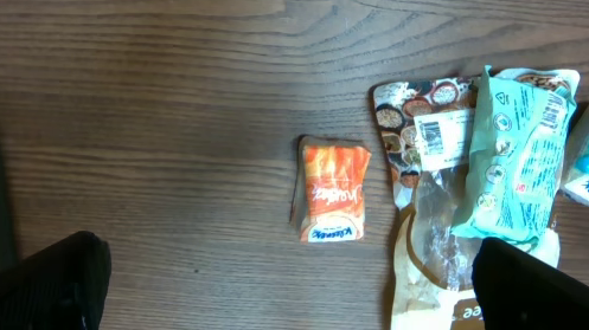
What depth would a depth sensor at the camera report for the teal snack bag @ (525, 99) in metres? Roughly is fine.
Approx. 0.26 m
How far forward is the orange packet, measured from the fingertips along where the gripper points in metres? Roughly is fine.
Approx. 0.15 m
The teal snack bag @ (525, 99) sideways from the fingers: how far in metres? Roughly is fine.
Right: 0.16 m
left or right for the orange packet
Right
